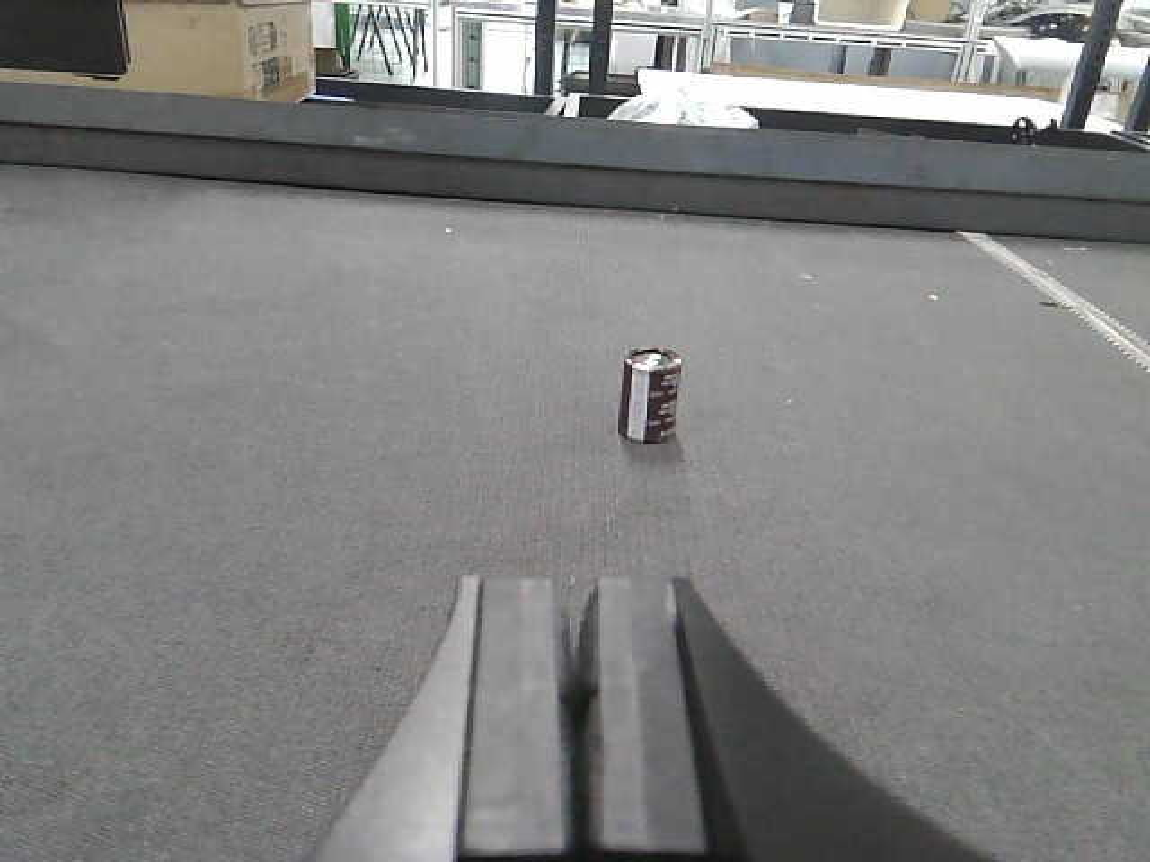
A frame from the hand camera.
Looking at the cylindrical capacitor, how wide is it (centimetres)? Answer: 2.9
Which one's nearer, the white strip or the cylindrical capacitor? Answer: cylindrical capacitor
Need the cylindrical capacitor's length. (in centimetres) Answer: 5.0
